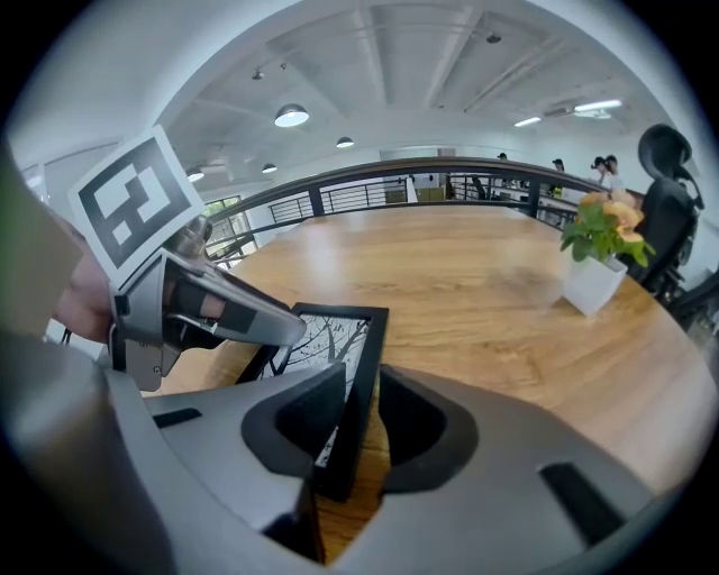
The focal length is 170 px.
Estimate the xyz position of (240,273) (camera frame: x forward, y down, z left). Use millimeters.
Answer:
(352, -24, 285)

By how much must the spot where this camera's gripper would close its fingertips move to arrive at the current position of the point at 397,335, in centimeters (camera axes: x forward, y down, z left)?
(5.0, -0.4, -4.1)

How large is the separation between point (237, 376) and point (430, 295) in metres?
0.23

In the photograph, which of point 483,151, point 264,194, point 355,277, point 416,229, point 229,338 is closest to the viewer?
point 229,338

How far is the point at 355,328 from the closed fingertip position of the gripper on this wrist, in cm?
5.2

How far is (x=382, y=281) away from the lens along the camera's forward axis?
23.9 centimetres

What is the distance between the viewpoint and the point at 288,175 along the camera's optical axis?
5028 mm

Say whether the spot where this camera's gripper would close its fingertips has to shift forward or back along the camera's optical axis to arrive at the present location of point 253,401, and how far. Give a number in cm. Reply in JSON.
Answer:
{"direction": "back", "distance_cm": 5.2}

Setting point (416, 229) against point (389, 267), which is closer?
point (389, 267)

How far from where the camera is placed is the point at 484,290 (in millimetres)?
187

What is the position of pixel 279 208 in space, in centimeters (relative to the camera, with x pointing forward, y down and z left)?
(560.1, -277.6, 302.6)

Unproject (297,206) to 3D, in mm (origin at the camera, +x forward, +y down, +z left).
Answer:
(5509, -2753, 2279)

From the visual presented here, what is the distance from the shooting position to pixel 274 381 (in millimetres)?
74

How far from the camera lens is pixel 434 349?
136mm

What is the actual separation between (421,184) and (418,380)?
264.04 inches

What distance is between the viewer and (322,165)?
4909 millimetres

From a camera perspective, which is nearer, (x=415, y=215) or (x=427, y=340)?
(x=427, y=340)

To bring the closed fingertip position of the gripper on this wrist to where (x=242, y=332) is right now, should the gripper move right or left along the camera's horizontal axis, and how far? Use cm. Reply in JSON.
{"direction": "left", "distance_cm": 7.8}

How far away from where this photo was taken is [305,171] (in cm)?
497.2

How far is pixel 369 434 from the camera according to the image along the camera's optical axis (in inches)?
3.50

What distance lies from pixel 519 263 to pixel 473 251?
0.09 meters

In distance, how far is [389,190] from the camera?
5307 mm

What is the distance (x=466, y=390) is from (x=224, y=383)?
200 mm

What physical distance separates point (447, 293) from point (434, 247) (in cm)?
14.7

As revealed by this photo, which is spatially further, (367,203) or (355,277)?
(367,203)

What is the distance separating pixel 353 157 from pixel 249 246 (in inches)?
170.03

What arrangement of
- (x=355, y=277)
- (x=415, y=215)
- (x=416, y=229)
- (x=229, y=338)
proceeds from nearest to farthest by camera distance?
(x=229, y=338) < (x=355, y=277) < (x=416, y=229) < (x=415, y=215)
